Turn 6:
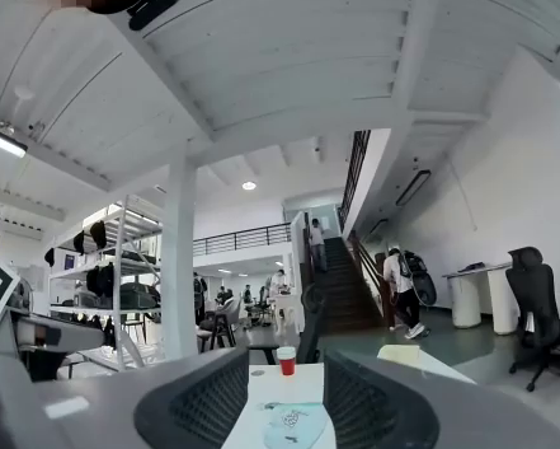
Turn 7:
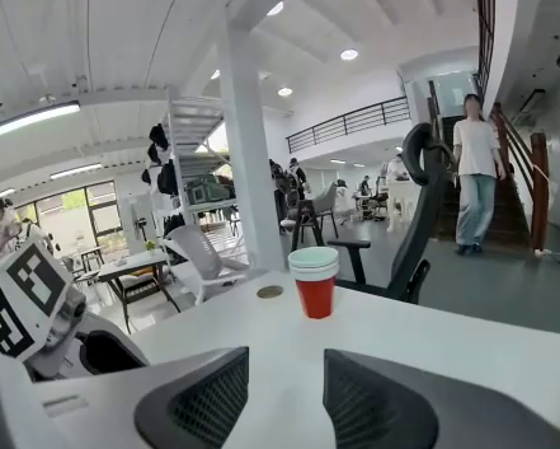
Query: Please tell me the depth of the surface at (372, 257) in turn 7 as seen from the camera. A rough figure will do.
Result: Approximately 1.8 m
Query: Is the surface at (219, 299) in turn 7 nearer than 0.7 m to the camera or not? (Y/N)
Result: Y
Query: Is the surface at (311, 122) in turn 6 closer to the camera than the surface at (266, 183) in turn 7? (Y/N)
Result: N
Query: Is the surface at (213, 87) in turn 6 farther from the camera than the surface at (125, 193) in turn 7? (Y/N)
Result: N
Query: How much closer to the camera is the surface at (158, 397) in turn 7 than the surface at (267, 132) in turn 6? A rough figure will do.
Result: 1.8 m
